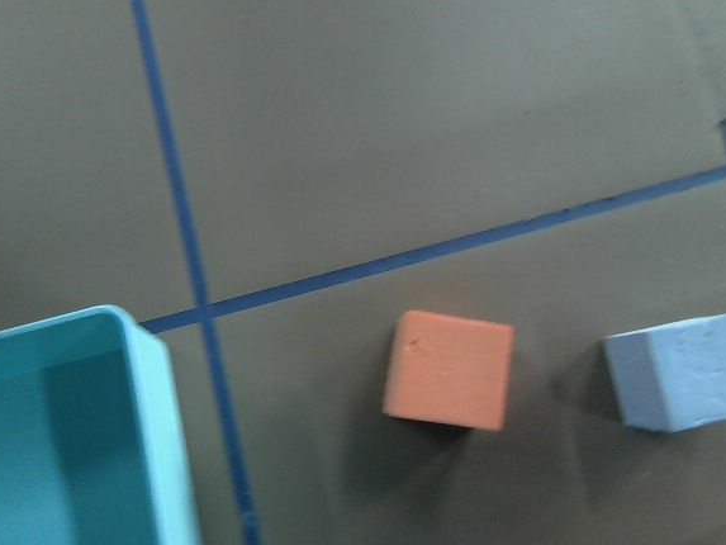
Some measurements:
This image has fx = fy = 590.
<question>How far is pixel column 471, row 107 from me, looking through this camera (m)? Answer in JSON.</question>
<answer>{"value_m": 0.437}</answer>
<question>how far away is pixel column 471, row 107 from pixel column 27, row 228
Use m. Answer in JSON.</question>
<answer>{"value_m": 0.328}</answer>
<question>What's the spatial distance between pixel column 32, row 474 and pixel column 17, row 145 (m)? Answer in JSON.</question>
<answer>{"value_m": 0.226}</answer>
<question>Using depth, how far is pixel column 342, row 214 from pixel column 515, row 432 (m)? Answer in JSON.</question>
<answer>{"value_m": 0.189}</answer>
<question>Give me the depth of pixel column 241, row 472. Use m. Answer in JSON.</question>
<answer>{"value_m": 0.383}</answer>
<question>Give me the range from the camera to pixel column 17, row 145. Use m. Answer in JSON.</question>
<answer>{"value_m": 0.411}</answer>
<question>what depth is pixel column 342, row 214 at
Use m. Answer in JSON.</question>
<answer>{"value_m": 0.417}</answer>
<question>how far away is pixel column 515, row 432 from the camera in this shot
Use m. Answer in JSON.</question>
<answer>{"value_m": 0.399}</answer>
